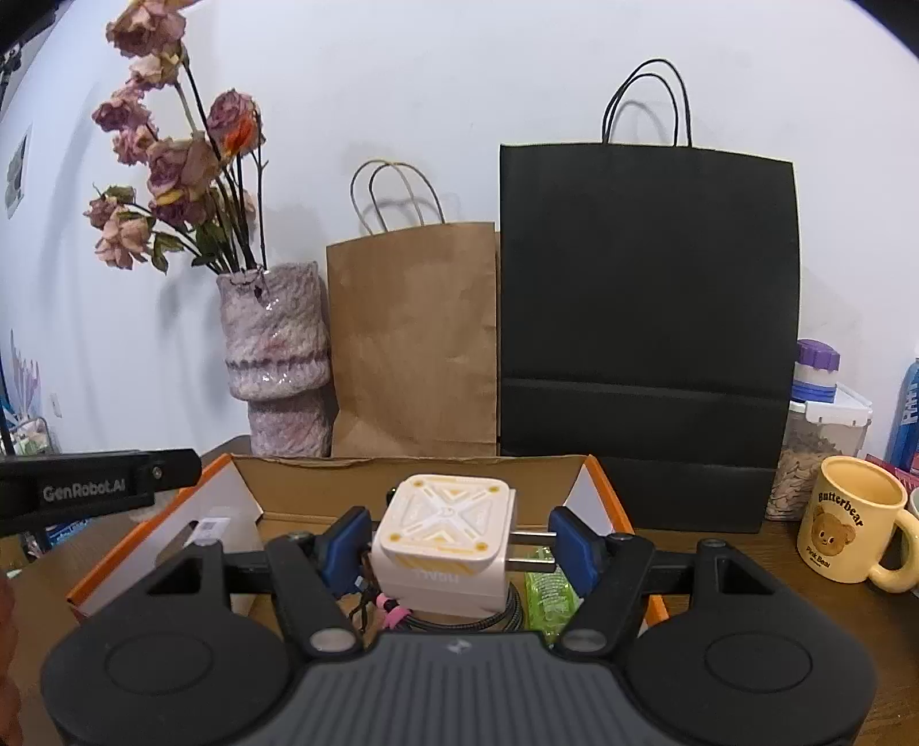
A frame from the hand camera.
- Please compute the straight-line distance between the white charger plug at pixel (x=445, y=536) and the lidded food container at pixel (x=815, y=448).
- That's roughly 36.8 cm.
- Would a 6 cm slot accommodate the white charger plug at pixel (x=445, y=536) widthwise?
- yes
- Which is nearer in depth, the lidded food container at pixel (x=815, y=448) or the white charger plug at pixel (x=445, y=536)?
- The white charger plug is nearer.
